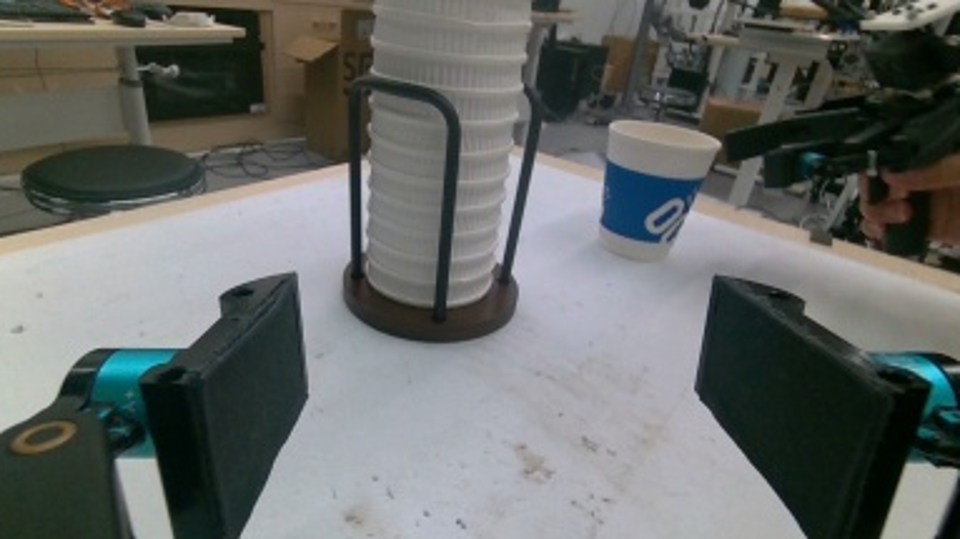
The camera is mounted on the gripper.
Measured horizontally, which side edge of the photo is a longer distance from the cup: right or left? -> left
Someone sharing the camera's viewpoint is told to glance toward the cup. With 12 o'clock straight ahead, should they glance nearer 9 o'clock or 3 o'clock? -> 3 o'clock
